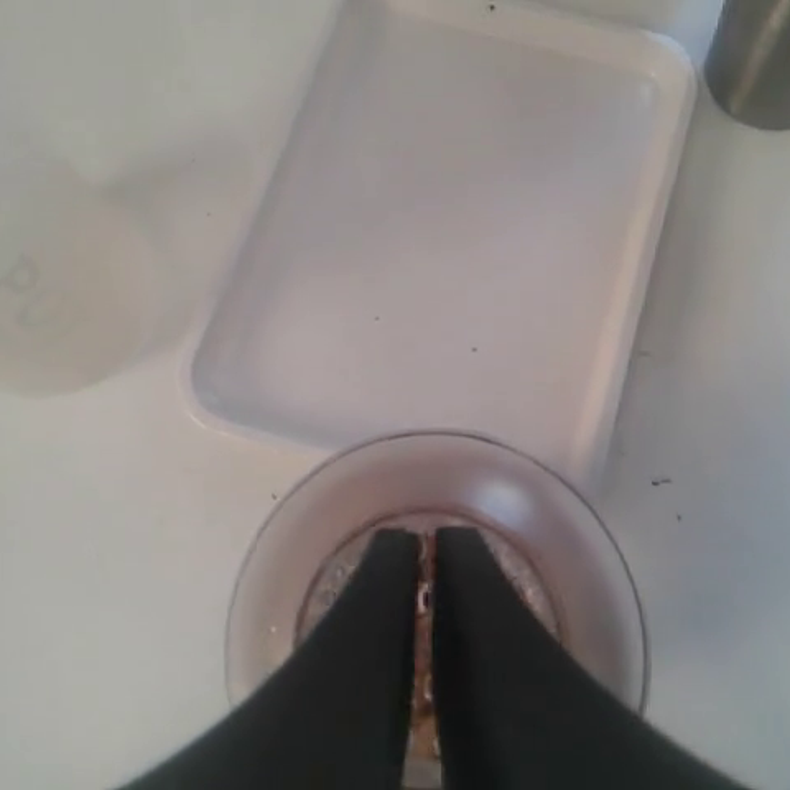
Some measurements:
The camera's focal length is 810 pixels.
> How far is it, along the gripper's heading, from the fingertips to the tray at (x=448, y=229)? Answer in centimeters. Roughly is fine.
26 centimeters
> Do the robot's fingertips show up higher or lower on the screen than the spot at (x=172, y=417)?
lower
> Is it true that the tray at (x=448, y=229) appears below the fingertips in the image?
no
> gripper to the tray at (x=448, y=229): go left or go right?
right
